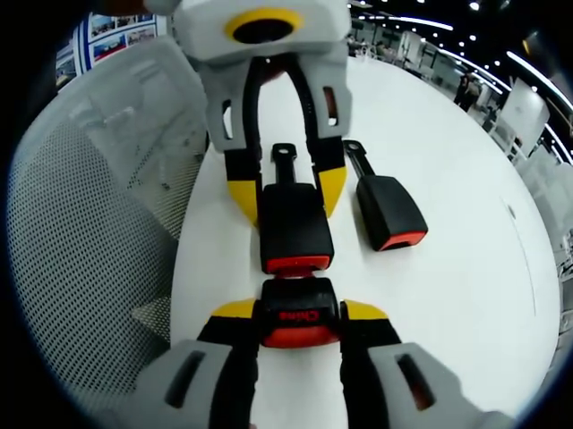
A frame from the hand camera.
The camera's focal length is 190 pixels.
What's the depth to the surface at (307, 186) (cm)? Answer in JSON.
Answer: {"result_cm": 15.6}
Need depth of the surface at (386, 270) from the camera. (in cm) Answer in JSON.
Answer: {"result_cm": 14.4}
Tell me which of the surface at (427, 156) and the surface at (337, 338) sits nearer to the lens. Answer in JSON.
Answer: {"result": "surface at (337, 338)"}
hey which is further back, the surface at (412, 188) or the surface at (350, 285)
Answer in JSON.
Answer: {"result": "surface at (412, 188)"}
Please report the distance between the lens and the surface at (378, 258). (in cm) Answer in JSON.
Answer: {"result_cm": 14.9}
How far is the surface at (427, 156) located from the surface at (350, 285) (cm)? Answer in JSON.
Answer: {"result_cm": 26.1}
